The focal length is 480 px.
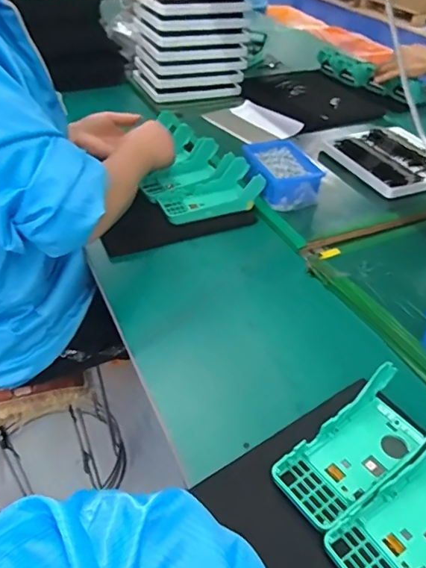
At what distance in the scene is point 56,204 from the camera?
55.0 centimetres

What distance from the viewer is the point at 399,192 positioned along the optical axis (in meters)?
0.844

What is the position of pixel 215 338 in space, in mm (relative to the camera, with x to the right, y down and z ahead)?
(6, 97, 845)

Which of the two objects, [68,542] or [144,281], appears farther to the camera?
[144,281]

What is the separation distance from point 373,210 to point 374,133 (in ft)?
0.922

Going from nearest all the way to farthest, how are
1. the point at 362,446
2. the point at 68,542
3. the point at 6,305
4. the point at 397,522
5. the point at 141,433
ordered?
1. the point at 68,542
2. the point at 397,522
3. the point at 362,446
4. the point at 6,305
5. the point at 141,433

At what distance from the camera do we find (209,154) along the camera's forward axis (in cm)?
91.7

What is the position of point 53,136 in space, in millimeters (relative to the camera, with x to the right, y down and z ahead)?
(-180, -165, 560)

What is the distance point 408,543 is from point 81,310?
0.567m

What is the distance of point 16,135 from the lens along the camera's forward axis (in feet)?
1.710

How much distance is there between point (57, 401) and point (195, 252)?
0.358 m

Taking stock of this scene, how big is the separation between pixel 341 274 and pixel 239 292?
0.603 ft

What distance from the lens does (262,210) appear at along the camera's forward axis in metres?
0.823

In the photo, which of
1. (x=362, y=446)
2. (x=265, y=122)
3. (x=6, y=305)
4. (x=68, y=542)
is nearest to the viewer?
(x=68, y=542)

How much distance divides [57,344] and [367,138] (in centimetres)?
73.1

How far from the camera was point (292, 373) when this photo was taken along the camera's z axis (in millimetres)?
834

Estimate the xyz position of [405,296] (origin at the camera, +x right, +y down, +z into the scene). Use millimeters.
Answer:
(264, 18, 654)

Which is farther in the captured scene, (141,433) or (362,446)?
(141,433)

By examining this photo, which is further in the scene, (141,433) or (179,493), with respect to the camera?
(141,433)

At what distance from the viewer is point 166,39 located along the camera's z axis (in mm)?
1103

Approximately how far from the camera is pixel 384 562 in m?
0.388

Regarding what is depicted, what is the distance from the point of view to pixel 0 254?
64.1cm

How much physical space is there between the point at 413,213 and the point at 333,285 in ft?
0.820
